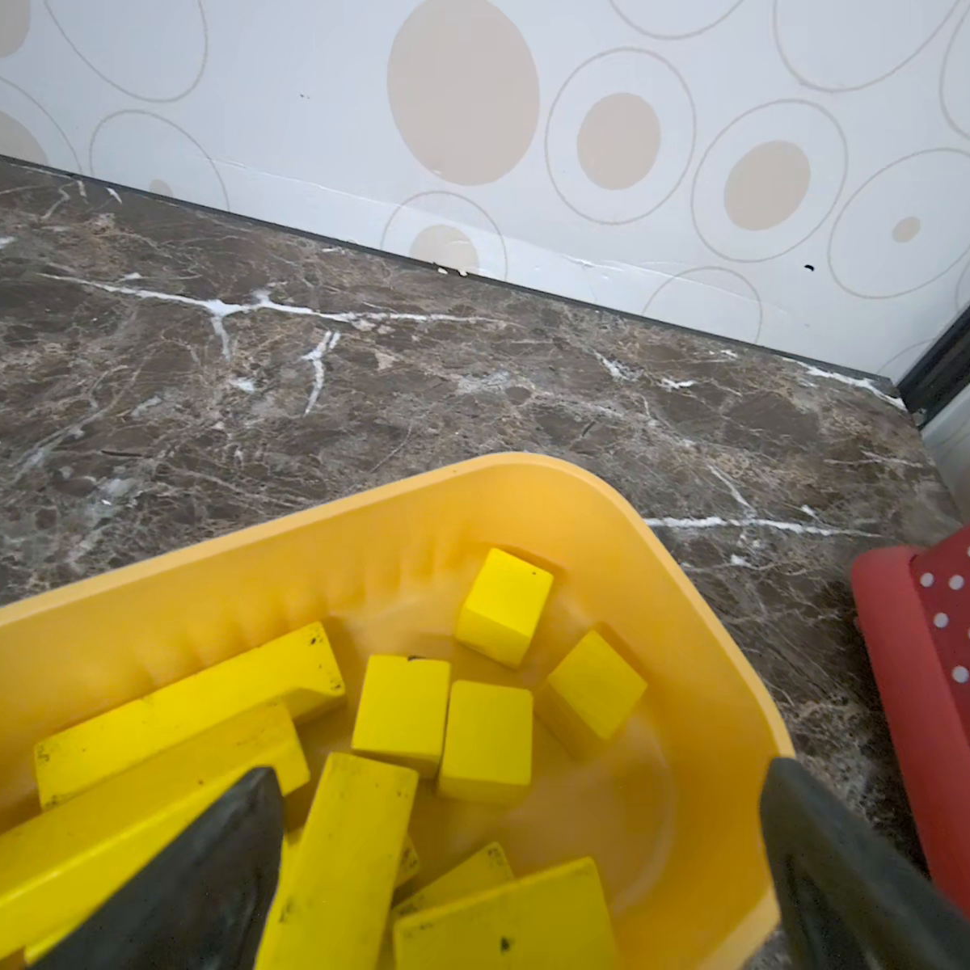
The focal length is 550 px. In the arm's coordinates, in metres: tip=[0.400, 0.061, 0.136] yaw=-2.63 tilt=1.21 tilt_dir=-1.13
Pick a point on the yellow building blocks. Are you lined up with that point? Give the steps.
Yellow building blocks: at (403, 714)
Going straight down, the gripper lands at: (452, 889)
Error right in the picture ≈ -0.024 m
Error up in the picture ≈ 0.043 m
Picture right, in the arm's axes = (cos(yaw), sin(yaw)) = (cos(-2.63), sin(-2.63)) = (-0.872, -0.490)
Picture up, in the arm's axes = (-sin(yaw), cos(yaw)) = (0.490, -0.872)
Move = error right × picture right + error up × picture up = -0.024 × (-0.872, -0.490) + 0.043 × (0.490, -0.872) = (0.042, -0.026) m
Target = tip + move = (0.400, 0.061) + (0.042, -0.026) = (0.442, 0.035) m
Distance to move = √(0.042² + (-0.026)²) = 0.049 m
Lined up (within 0.02 m)? 0.049 ≥ 0.02, so no
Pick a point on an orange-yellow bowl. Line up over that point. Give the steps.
Orange-yellow bowl: at (250, 547)
Going straight down, the gripper lands at: (452, 889)
Error right in the picture ≈ -0.081 m
Error up in the picture ≈ 0.079 m
Picture right, in the arm's axes = (cos(yaw), sin(yaw)) = (cos(-2.63), sin(-2.63)) = (-0.872, -0.490)
Picture up, in the arm's axes = (-sin(yaw), cos(yaw)) = (0.490, -0.872)
Move = error right × picture right + error up × picture up = -0.081 × (-0.872, -0.490) + 0.079 × (0.490, -0.872) = (0.109, -0.029) m
Target = tip + move = (0.400, 0.061) + (0.109, -0.029) = (0.509, 0.032) m
Distance to move = √(0.109² + (-0.029)²) = 0.113 m
Lined up before moving (within 0.02 m)? 0.113 ≥ 0.02, so no
